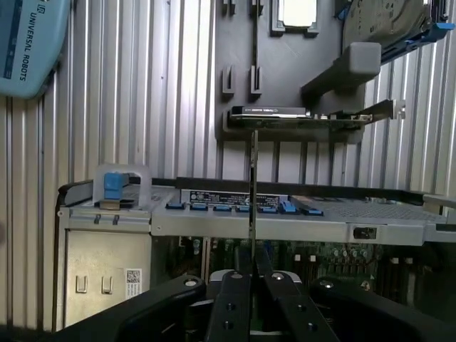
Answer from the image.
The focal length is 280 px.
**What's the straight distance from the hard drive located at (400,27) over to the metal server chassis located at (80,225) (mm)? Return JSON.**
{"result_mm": 337}

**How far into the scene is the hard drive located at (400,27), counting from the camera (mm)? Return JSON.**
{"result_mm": 266}

